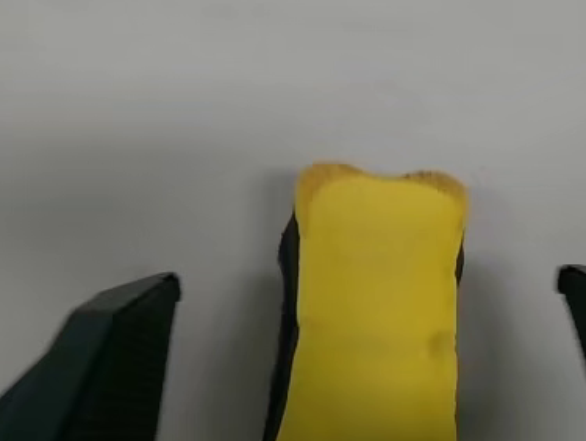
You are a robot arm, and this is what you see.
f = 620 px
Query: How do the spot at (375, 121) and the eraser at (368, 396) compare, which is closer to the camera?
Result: eraser at (368, 396)
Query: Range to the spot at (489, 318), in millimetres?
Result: 127
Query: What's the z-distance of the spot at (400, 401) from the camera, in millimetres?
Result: 103
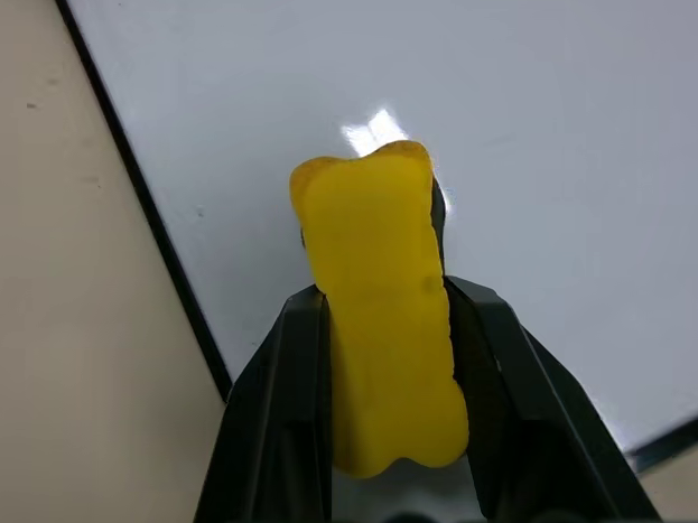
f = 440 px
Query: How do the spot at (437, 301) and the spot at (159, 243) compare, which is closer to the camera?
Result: spot at (437, 301)
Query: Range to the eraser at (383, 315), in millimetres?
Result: 82
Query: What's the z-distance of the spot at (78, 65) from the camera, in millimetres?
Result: 126
